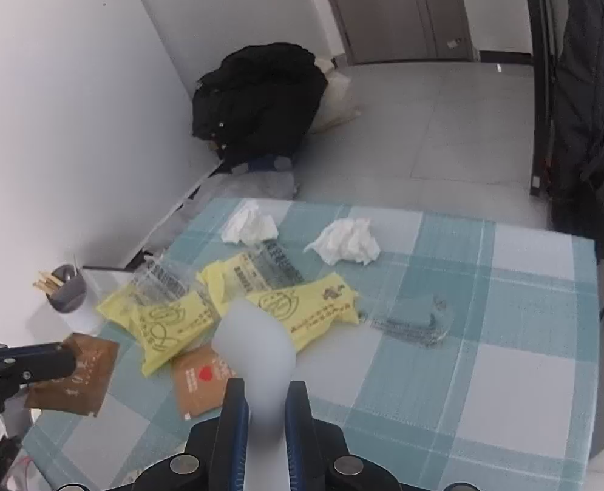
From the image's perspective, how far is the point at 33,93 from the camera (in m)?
0.764

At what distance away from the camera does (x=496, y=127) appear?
4.210 feet

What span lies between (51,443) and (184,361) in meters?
0.163

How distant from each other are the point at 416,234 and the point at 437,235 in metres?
0.019

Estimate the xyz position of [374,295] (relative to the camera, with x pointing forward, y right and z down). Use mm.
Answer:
(294, 58, 39)

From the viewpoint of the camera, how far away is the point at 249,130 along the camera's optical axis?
1.103 m

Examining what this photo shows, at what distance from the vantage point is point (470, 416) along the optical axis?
199 mm

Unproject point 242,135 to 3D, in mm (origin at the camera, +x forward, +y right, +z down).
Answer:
(1106, -176, -340)

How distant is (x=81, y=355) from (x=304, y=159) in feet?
4.242

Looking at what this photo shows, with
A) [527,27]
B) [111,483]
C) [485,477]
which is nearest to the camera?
[485,477]

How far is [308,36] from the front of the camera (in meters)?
2.042

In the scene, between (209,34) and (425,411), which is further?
(209,34)

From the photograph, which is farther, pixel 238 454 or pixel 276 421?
pixel 276 421

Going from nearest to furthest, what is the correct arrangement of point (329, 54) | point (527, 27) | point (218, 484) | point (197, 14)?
point (218, 484), point (197, 14), point (527, 27), point (329, 54)

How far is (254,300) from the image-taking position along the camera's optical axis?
30.2 centimetres

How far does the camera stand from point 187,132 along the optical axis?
127.5 cm

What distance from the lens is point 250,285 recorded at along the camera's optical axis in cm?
32.0

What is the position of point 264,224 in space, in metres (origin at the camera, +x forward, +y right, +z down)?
(0.382, -0.038, -0.022)

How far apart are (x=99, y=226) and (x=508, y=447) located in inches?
44.23

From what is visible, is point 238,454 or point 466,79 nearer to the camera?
point 238,454

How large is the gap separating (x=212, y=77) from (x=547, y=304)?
4.107ft

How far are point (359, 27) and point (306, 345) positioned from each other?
96.26 inches

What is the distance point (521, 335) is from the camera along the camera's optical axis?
22.6 centimetres
